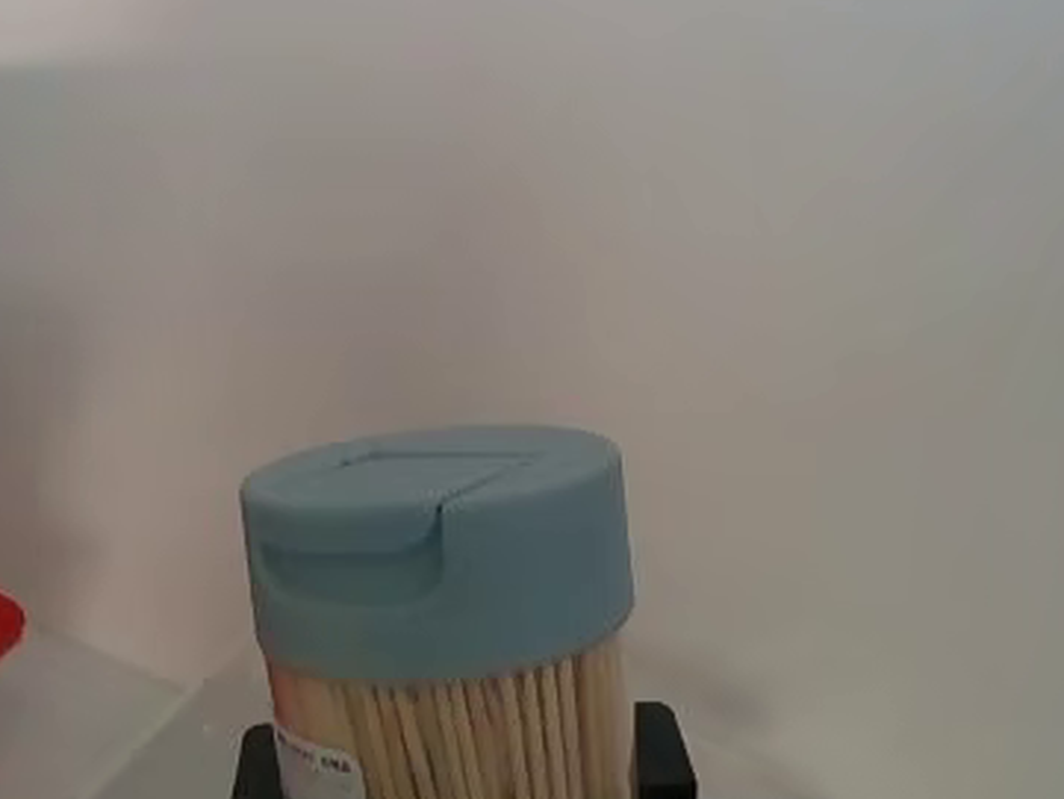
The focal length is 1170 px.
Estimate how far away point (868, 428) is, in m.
0.414
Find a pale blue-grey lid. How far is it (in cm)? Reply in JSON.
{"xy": [434, 555], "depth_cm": 12.8}
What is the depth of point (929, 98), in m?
0.380
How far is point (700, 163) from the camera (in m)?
0.405
